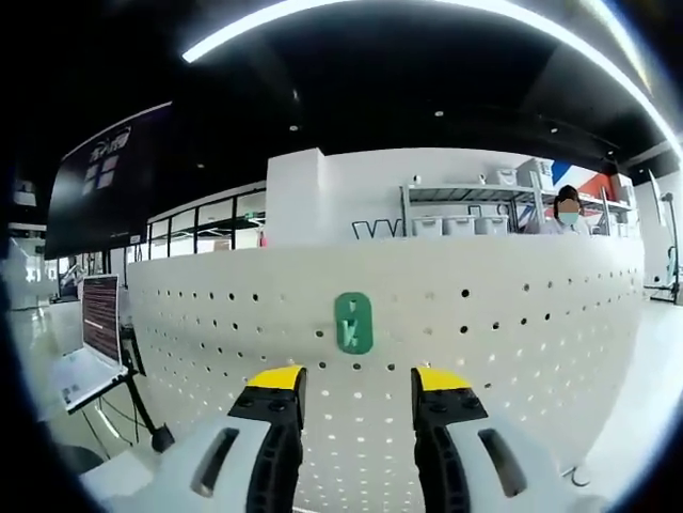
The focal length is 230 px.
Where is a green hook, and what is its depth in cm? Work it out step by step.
Pixel: (353, 323)
Opposite edges: (337, 324), (372, 322)
Apparent size = sqrt((372 - 337)^2 + (324 - 322)^2) = 35 px
True size: about 2.4 cm
Depth = focal length * true size / apparent size = 230 * 2.4 / 35 = 15.8 cm
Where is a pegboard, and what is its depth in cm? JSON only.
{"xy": [512, 331], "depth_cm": 13.1}
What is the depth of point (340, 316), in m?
0.150
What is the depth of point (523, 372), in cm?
12.9
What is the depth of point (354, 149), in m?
2.733
